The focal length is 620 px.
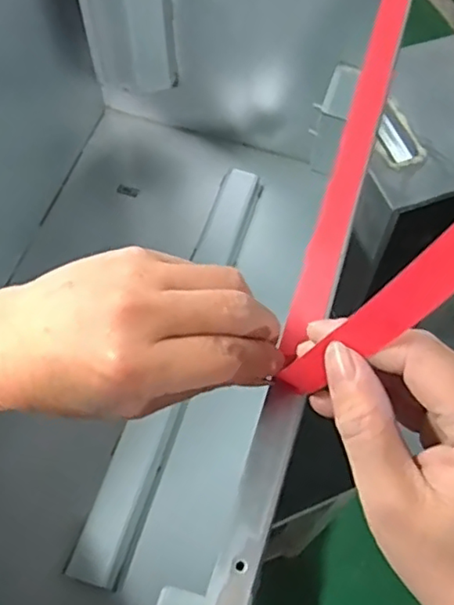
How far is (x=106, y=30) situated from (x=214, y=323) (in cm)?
46.3

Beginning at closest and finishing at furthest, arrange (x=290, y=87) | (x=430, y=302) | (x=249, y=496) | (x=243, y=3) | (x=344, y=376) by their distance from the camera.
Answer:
(x=430, y=302)
(x=344, y=376)
(x=249, y=496)
(x=243, y=3)
(x=290, y=87)

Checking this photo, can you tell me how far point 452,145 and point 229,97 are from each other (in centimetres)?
47.0

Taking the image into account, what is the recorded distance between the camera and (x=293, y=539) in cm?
110.8

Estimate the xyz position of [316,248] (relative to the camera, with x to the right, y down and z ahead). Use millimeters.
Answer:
(42, -25, 285)

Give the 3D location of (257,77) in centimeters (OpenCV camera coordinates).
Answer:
(3.3, -23.5, 64.9)

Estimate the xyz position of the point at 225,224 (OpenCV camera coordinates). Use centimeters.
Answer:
(-0.2, -8.3, 66.2)

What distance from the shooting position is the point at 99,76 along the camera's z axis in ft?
2.119

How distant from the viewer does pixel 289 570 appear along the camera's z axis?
1.153m

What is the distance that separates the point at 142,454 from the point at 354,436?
0.354 meters

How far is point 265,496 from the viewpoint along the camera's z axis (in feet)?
0.776

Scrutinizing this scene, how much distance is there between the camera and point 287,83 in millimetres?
647

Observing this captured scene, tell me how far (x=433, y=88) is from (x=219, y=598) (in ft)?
3.180

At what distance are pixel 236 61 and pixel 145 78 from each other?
9.4cm

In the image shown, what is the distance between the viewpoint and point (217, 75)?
2.155 feet

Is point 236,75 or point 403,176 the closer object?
point 236,75

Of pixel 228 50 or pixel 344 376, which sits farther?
pixel 228 50

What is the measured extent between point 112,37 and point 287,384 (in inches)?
18.17

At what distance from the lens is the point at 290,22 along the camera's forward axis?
1.866 feet

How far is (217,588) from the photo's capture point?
22.1cm

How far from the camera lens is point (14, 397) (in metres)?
0.232

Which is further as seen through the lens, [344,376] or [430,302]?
[344,376]

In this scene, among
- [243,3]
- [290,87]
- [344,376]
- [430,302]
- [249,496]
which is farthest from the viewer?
[290,87]
